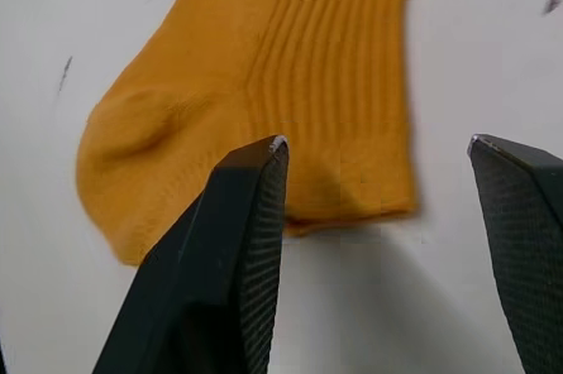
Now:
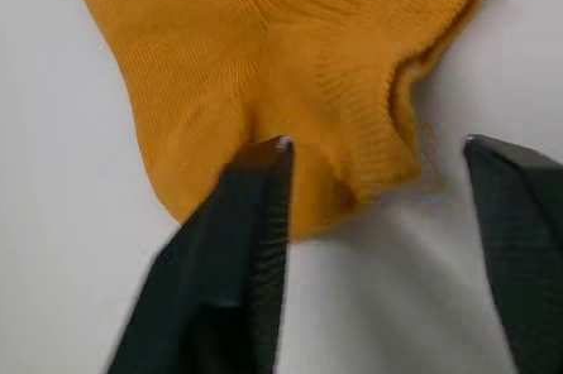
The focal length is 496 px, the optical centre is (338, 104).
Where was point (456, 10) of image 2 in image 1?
moved
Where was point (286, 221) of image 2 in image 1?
on the gripper
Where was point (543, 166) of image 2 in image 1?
on the gripper
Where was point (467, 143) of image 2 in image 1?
on the gripper
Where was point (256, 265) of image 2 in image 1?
on the gripper
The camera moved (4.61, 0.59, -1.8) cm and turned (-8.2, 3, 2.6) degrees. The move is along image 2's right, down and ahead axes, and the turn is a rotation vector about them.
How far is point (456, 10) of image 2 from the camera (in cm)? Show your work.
In image 1: it moved, so can't triangulate
Depth by eye ≈ 11.4 cm
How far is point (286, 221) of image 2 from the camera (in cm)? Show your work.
In image 1: it moves with the camera, so can't triangulate
Depth by eye ≈ 8.2 cm
